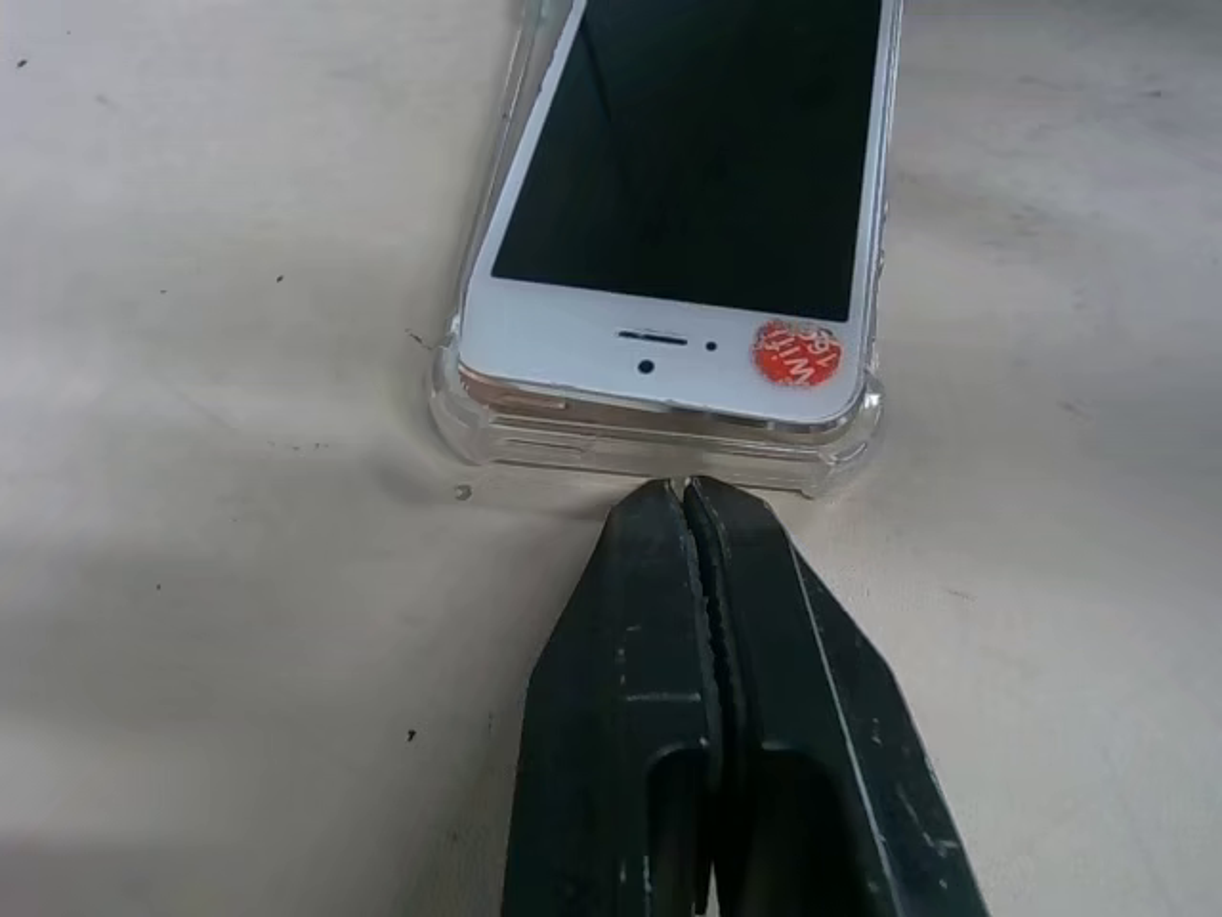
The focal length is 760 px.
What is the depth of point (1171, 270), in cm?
12.5
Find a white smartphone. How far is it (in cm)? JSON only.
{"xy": [676, 256], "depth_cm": 11.0}
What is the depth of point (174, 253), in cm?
11.8
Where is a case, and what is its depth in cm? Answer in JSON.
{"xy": [489, 421], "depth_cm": 10.2}
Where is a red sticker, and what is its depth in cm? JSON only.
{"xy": [795, 354], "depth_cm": 10.1}
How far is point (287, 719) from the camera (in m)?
0.09
